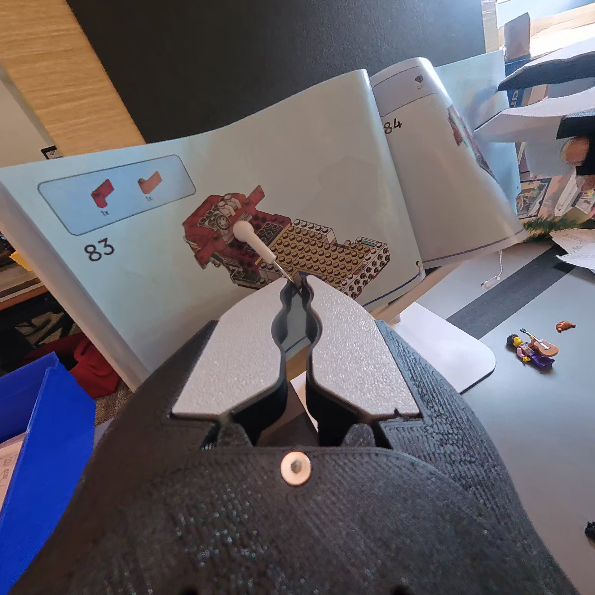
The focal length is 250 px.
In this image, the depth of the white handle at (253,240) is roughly 5 in.
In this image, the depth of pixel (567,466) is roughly 8 in.
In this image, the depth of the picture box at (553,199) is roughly 16 in.
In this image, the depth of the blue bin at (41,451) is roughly 9 in.
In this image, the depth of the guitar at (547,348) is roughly 11 in.
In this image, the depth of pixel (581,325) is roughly 12 in.
